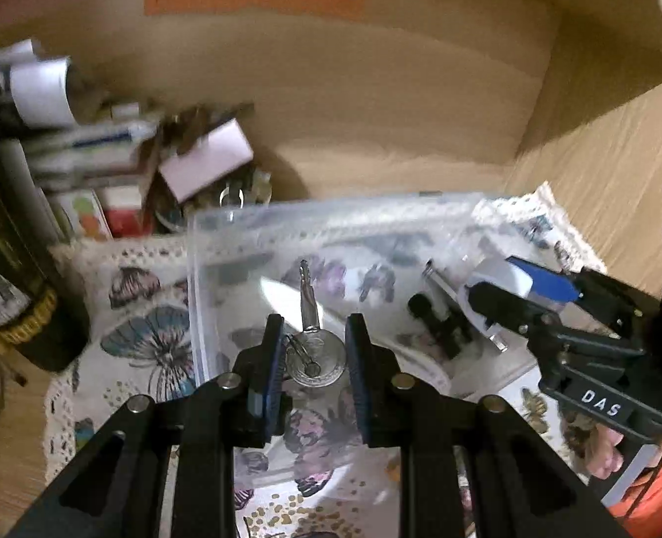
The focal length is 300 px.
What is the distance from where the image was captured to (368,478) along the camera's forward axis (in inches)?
6.05

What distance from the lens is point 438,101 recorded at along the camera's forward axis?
1.027 feet

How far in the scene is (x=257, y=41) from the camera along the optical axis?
0.208 metres

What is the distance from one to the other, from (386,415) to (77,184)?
0.688ft

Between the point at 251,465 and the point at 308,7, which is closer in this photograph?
the point at 251,465

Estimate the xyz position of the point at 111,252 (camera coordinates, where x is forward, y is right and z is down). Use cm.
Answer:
(18.6, -16.6, -1.0)

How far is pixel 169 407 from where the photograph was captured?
7.2cm

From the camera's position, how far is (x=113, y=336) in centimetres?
17.2

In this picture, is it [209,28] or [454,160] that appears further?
[454,160]

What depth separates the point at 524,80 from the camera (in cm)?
31.1

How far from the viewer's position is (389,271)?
27.7 cm

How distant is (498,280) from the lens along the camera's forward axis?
151 millimetres

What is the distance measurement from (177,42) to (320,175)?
21.8cm

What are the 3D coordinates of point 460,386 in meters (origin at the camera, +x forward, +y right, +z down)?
(0.206, 0.099, 0.091)

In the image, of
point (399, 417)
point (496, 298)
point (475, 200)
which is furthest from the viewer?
point (475, 200)

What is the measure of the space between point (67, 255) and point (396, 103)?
35.0 cm

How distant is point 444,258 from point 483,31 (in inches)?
11.16

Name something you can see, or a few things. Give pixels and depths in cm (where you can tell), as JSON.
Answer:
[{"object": "clear box", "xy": [238, 235]}, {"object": "key", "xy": [314, 352], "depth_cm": 12.1}]
